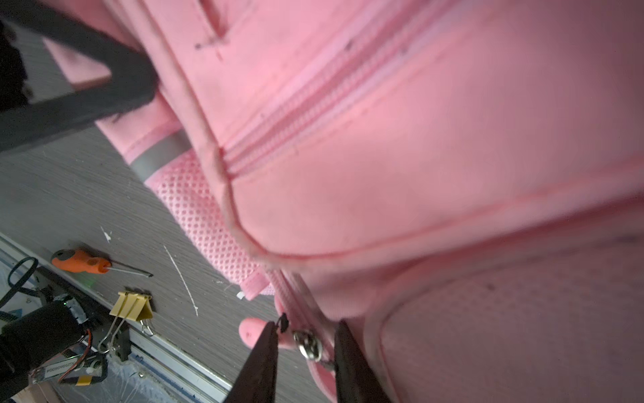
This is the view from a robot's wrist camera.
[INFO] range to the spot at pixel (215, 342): 24.5 cm
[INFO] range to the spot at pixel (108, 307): 31.6 cm
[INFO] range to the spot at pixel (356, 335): 8.3 cm
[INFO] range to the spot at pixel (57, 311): 31.0 cm
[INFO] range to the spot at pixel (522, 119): 4.4 cm
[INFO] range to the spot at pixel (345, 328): 8.4 cm
